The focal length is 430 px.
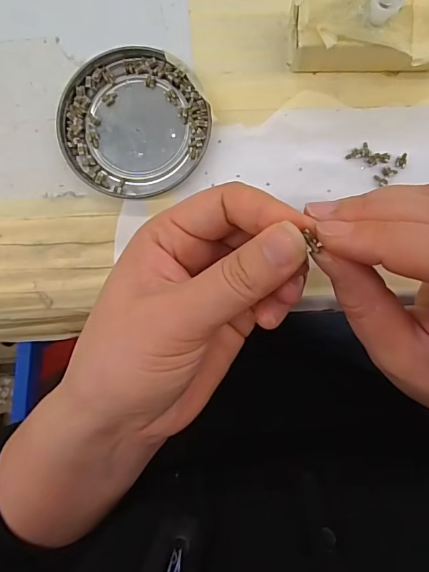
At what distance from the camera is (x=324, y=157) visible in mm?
223

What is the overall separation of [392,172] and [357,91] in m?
0.049

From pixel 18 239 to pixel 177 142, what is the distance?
9.9 centimetres

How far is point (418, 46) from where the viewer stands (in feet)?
0.592

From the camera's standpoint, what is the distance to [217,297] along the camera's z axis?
0.501 ft

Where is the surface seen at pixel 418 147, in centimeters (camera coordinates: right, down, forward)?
(11.1, -7.5, 21.6)

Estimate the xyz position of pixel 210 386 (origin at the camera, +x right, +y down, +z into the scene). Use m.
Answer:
(-0.001, 0.043, 0.200)

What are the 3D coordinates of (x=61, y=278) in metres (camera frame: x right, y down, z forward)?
(-0.080, -0.006, 0.241)

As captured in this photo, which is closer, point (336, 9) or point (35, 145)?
point (336, 9)

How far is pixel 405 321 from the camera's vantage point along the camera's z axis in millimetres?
157

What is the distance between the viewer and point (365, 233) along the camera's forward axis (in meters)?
0.133

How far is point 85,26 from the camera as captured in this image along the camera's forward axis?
231 millimetres

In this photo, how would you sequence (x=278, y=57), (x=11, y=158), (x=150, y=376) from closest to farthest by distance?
(x=150, y=376)
(x=278, y=57)
(x=11, y=158)

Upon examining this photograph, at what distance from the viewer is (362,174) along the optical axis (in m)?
0.221

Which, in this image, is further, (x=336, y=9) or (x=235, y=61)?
(x=235, y=61)

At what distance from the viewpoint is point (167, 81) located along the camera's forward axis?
0.225 metres

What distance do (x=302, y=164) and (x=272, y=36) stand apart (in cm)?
7.4

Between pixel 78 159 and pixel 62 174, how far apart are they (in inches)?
0.56

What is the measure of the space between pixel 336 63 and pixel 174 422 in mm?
181

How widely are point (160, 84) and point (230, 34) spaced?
4.9 cm

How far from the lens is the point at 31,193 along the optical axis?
243 millimetres

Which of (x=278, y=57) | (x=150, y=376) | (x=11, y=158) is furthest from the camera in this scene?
(x=11, y=158)

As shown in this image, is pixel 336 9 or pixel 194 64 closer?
pixel 336 9
